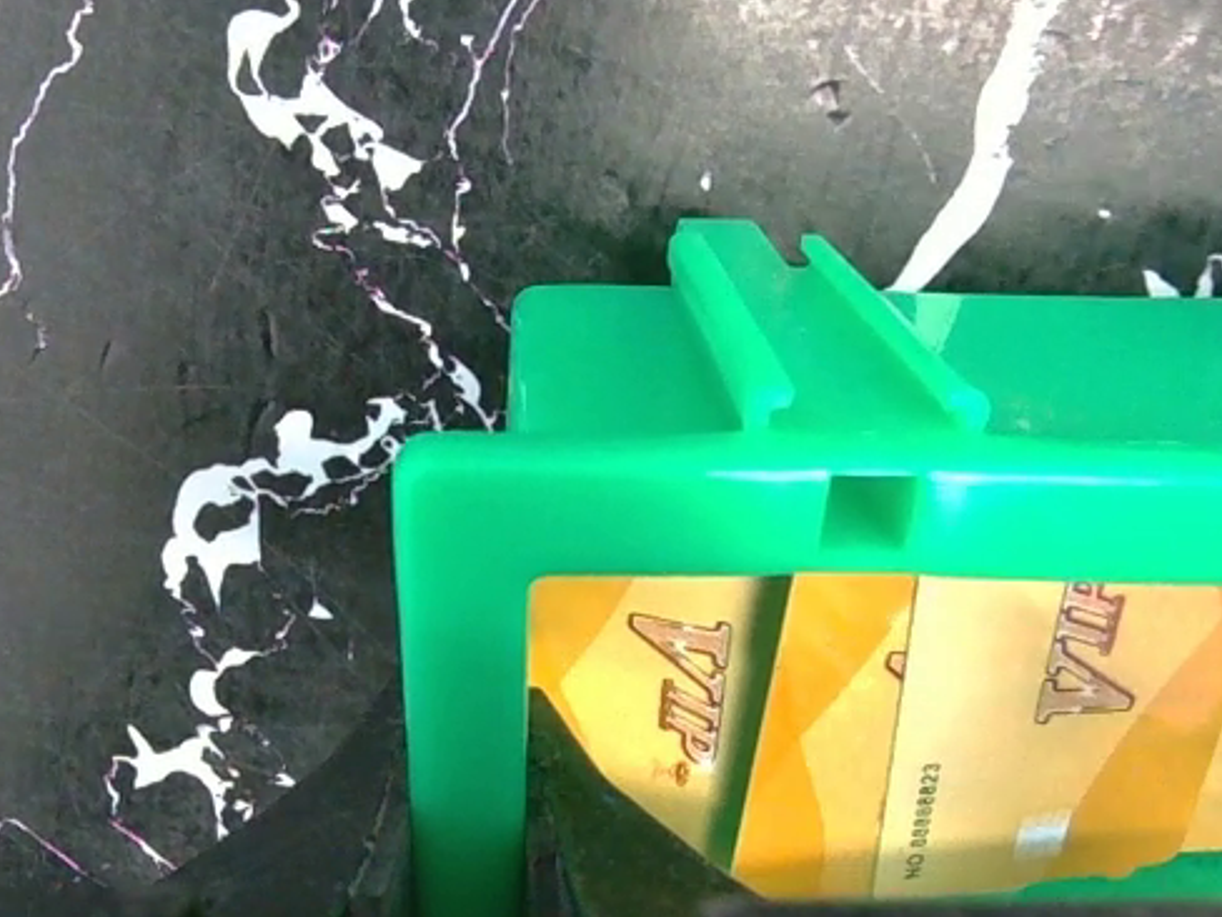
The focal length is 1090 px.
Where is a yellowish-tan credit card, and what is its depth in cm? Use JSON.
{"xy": [820, 777], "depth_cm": 16.9}
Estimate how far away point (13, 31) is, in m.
0.149
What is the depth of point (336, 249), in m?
0.160
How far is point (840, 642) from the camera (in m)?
0.157
